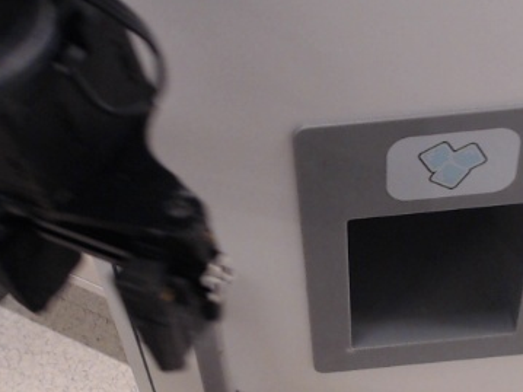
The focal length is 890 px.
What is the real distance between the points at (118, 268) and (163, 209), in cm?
2.3
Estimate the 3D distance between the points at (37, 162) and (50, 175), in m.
0.006
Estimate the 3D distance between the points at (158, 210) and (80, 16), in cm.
5.1
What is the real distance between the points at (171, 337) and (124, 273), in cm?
2.9
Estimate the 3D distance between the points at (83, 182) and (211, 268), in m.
0.040
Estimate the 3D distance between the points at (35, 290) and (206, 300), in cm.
6.0
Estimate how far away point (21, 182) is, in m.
0.221
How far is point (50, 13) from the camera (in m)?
0.206
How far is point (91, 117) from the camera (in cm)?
22.8
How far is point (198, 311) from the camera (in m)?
0.268
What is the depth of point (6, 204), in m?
0.230
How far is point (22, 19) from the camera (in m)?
0.199
